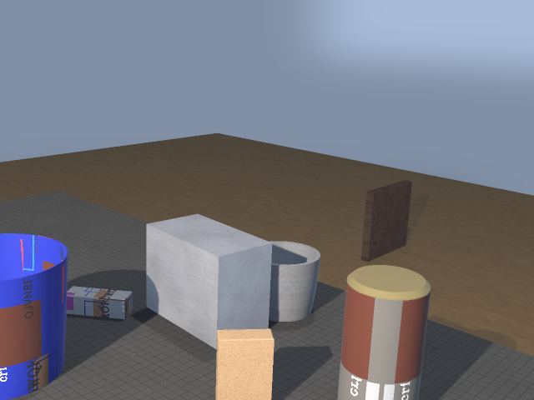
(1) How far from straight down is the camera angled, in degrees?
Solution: approx. 75 degrees
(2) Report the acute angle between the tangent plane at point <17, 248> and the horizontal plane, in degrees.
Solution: approx. 87 degrees
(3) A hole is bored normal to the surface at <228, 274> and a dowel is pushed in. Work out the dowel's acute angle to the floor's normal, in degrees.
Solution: approx. 90 degrees
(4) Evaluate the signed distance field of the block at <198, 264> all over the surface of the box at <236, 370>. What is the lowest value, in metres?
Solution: approx. 0.091 metres
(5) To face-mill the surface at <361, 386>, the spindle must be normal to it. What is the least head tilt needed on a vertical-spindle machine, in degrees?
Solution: approx. 90 degrees
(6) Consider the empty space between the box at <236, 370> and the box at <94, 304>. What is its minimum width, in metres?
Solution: approx. 0.184 metres
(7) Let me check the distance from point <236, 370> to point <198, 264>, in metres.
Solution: approx. 0.145 metres
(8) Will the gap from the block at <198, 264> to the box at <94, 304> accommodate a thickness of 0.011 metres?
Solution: yes
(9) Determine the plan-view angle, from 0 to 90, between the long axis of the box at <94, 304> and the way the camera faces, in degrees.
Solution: approx. 83 degrees
